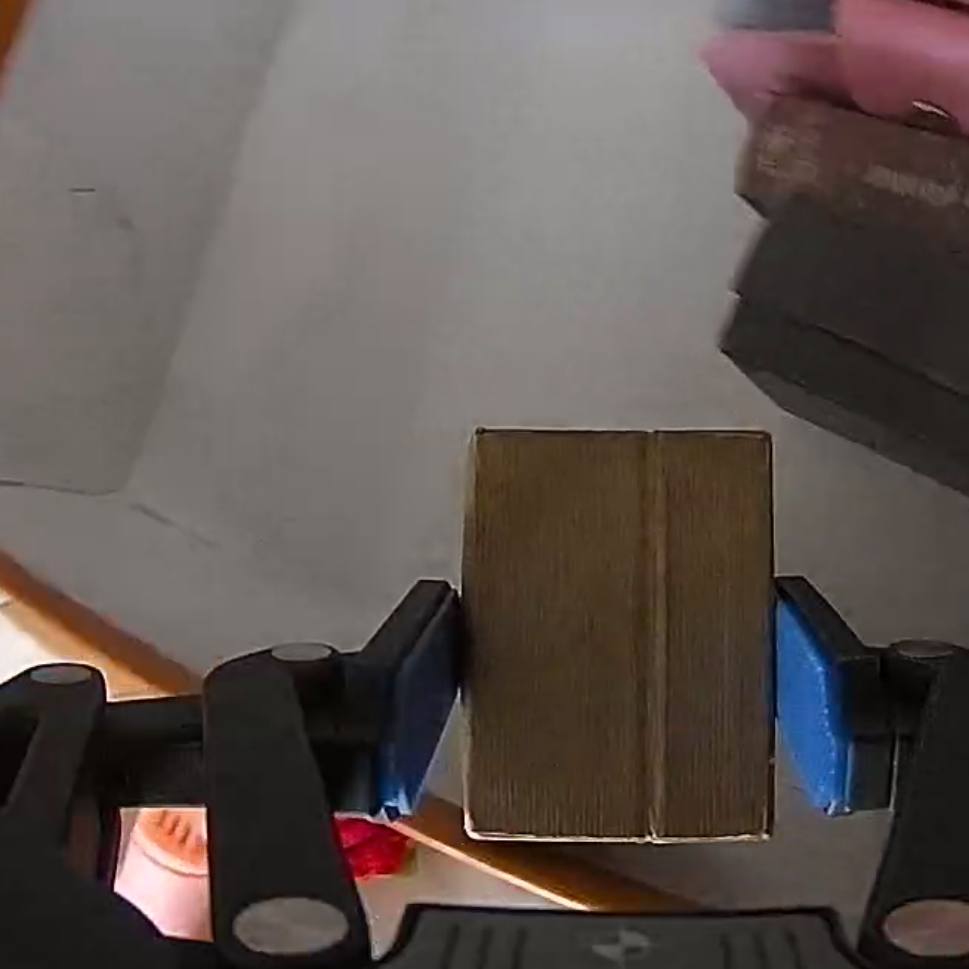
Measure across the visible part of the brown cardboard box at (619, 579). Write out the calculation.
Real span: about 5.3 cm
Endpoints: (619, 431), (619, 843)
Span in the image = 843 - 431 = 412 px
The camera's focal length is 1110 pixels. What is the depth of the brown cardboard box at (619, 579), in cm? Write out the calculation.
Depth = focal length * real span / span in the image = 1110 * 5.3 / 412 = 14.3 cm
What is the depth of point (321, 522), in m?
0.29
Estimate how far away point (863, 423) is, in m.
0.20
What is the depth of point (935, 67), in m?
0.20
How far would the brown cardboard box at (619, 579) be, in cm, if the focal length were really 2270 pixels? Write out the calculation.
Depth = focal length * real span / span in the image = 2270 * 5.3 / 412 = 29.2 cm
